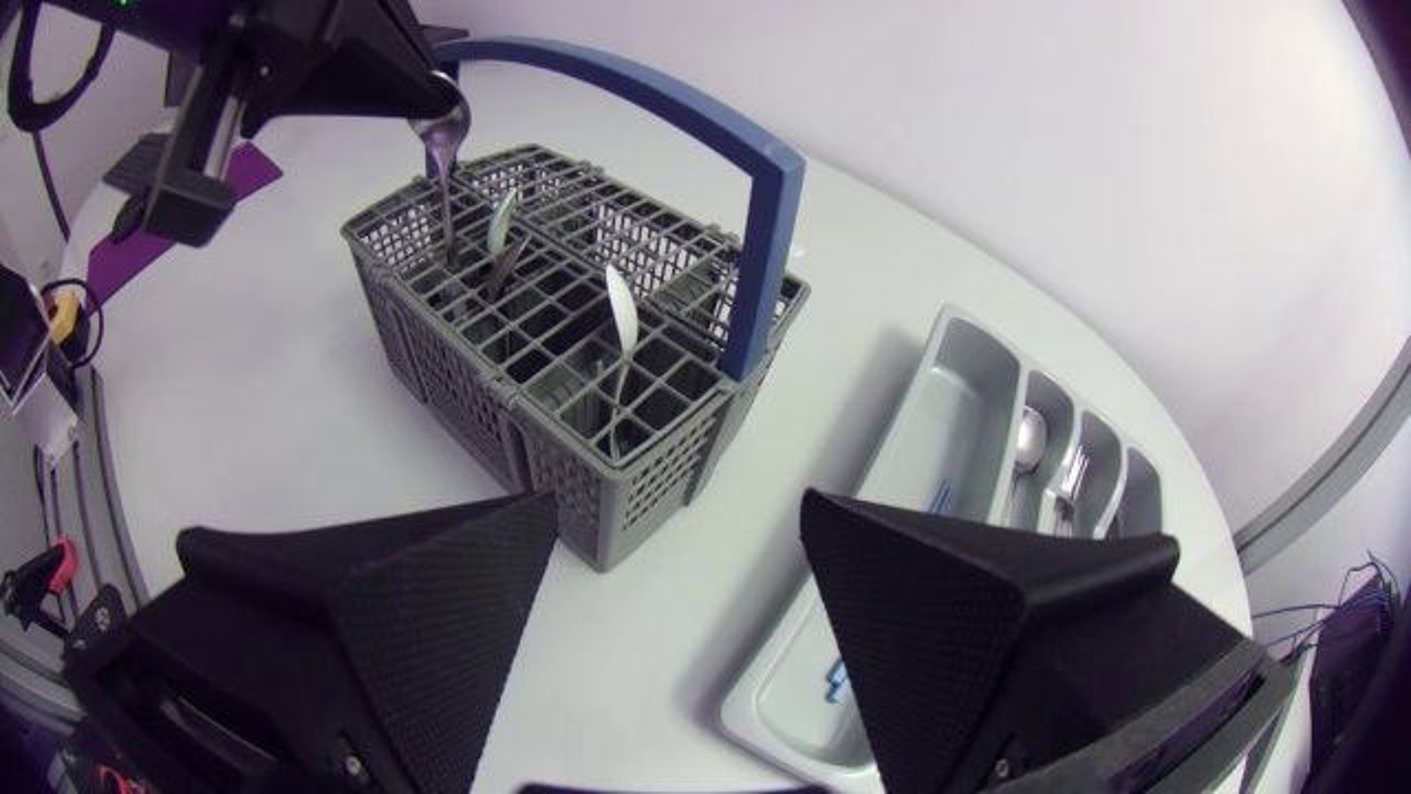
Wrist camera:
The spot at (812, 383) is zero centimetres above the work surface.
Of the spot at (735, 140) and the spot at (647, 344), the spot at (735, 140) is higher.
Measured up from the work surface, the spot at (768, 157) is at twenty-one centimetres.
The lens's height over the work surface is twenty-six centimetres.
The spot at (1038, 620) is twenty-two centimetres above the work surface.
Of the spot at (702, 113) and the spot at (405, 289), the spot at (405, 289) is lower.
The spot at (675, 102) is twenty-one centimetres above the work surface.
